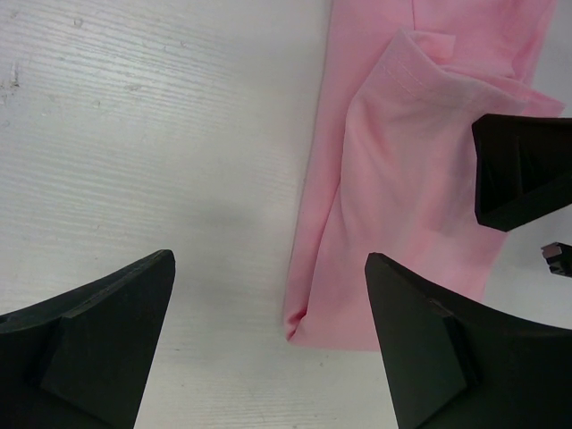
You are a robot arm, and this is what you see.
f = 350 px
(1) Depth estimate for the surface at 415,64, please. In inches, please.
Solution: 8.5
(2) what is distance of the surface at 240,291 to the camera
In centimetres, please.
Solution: 23.6
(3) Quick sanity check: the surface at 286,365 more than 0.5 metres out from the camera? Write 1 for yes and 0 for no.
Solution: 0
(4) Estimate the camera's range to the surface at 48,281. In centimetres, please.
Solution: 20.4
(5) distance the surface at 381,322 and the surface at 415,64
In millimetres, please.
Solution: 167
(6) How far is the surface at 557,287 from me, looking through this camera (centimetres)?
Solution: 31.7
